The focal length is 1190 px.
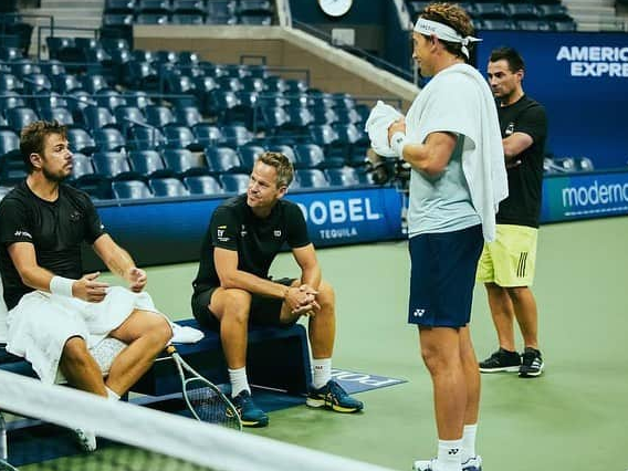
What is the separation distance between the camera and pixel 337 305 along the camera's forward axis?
33.5 feet

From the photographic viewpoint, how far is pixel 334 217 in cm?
1423

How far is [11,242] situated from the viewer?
19.7 feet

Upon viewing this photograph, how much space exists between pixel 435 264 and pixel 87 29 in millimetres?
17205

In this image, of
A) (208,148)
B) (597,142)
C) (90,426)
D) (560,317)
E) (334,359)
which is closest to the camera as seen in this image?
(90,426)

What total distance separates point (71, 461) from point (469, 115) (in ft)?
8.21

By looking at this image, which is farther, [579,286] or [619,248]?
[619,248]

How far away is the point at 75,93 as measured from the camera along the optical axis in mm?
17823

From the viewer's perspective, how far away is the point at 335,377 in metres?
7.52

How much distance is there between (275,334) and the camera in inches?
267

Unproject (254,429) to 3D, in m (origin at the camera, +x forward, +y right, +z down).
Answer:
(6.30, -0.31, 1.03)

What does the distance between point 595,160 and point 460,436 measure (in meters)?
17.2

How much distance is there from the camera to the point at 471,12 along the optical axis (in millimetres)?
25812

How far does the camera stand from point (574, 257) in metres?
13.4

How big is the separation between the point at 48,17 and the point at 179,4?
10.2 ft

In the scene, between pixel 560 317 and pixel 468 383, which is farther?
pixel 560 317

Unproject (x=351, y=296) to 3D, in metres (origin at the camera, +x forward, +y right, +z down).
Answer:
(10.65, 0.33, 0.55)

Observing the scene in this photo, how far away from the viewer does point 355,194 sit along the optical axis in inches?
572

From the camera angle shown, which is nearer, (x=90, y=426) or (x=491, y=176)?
(x=90, y=426)

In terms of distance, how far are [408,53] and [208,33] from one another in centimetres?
455

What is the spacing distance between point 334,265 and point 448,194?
7.57 m

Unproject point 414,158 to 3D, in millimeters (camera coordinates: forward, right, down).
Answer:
(4942, 415, -319)

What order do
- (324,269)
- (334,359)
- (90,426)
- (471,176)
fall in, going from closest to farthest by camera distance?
(90,426) → (471,176) → (334,359) → (324,269)
